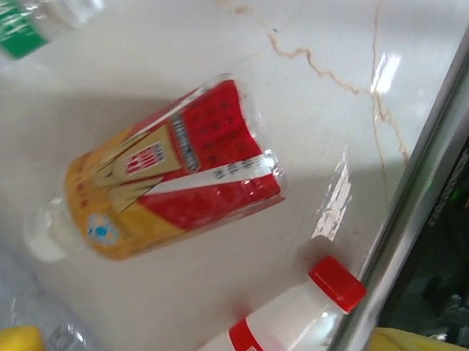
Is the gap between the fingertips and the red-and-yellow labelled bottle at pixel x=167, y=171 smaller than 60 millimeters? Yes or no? No.
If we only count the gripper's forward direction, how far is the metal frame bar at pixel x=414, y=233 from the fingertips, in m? 0.13
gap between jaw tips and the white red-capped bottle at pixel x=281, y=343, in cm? 12
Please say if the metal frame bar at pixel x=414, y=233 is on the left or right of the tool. right
